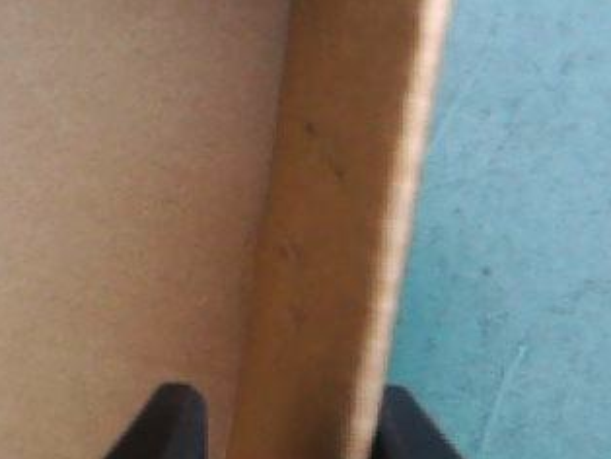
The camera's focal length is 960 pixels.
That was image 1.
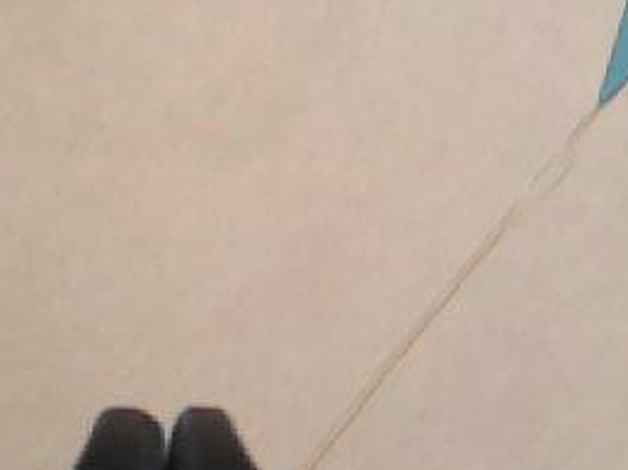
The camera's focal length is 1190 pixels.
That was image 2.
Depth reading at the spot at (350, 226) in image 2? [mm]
351 mm

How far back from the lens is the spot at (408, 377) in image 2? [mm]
338 mm

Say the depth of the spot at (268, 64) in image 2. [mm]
364 mm

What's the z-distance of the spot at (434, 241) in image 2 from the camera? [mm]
356 mm

